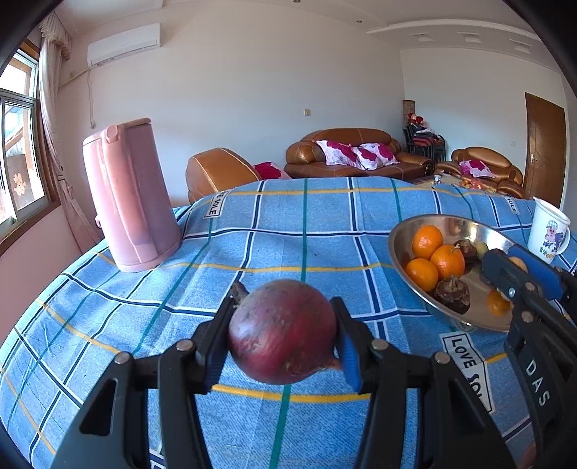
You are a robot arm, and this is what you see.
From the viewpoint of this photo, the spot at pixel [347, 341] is 0.08 m away.
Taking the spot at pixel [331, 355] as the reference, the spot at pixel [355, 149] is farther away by 2.26 m.
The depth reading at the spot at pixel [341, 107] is 2.66 m.
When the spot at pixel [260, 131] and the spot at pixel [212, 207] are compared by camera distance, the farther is the spot at pixel [260, 131].
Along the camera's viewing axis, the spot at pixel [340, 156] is 2.20 m out.
